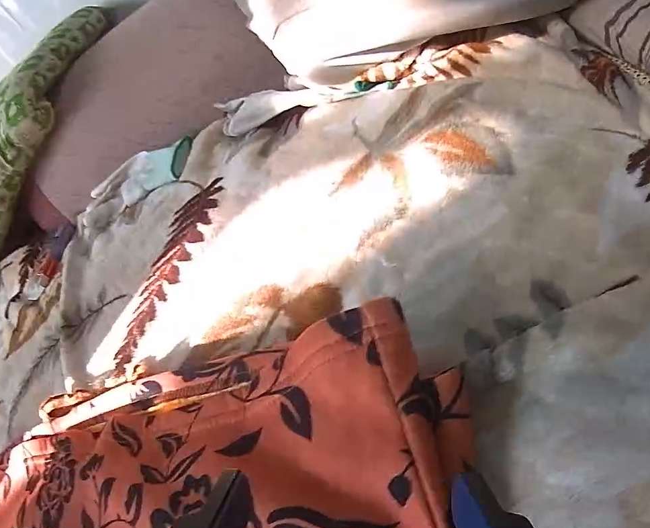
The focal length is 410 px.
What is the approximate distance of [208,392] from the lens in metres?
0.217

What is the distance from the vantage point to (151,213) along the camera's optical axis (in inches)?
16.57

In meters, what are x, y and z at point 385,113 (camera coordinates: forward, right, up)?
(0.332, 0.048, 0.129)

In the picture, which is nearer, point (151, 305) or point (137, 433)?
point (137, 433)

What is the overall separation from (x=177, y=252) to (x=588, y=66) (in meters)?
0.381

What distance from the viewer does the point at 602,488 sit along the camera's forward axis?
0.102 metres

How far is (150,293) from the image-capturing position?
1.094 feet

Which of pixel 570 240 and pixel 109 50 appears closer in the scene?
pixel 570 240

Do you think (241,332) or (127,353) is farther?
(127,353)

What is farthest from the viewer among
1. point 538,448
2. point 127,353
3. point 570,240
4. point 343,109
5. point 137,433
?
point 343,109

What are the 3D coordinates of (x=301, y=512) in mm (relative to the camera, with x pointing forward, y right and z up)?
(139, -10, -96)

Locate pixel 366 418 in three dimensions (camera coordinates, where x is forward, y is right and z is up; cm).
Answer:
(14.7, 1.6, -5.8)

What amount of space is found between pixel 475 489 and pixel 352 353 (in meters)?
0.082

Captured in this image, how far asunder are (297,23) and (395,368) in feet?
0.939

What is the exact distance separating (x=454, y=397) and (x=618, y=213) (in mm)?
150

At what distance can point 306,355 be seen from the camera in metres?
0.179

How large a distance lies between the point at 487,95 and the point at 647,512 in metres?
0.289

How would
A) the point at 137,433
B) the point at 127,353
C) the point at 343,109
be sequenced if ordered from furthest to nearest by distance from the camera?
the point at 343,109 → the point at 127,353 → the point at 137,433

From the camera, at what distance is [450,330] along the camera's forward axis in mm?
194

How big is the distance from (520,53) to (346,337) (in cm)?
30.0

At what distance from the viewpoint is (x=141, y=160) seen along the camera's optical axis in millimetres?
461

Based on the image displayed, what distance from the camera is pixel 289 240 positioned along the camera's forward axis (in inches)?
11.50

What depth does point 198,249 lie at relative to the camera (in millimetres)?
336
